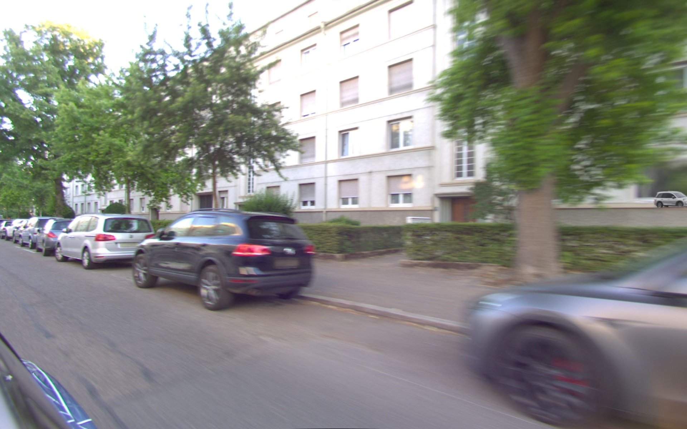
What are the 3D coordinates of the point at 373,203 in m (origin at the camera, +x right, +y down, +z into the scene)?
(2.01, -0.52, 20.15)

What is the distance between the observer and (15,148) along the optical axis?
3205 cm

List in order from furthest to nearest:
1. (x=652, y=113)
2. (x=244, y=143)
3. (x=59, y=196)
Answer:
(x=59, y=196), (x=244, y=143), (x=652, y=113)

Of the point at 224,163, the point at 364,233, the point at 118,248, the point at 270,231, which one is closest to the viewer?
the point at 270,231

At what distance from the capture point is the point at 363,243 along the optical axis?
1394 centimetres

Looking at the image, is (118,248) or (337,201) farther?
(337,201)

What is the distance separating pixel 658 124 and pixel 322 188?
17612mm

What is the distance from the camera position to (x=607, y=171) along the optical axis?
7.36m

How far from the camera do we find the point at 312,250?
6.67 metres

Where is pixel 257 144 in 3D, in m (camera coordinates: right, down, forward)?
(-3.32, -2.78, 14.74)

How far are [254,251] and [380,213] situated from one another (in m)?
14.6

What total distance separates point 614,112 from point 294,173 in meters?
19.0

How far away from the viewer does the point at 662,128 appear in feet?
23.9

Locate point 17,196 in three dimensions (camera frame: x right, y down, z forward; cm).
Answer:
(-4292, -226, 4775)

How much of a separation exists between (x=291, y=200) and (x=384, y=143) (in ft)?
20.2

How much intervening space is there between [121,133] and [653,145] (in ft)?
78.8

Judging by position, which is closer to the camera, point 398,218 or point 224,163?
point 224,163

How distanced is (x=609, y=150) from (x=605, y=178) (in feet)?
4.60

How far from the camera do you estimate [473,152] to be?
19.4 metres

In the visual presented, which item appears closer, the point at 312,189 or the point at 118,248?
the point at 118,248

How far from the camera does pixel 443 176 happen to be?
58.0 ft

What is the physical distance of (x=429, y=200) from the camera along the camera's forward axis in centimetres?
1795

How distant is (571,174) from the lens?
27.2 ft
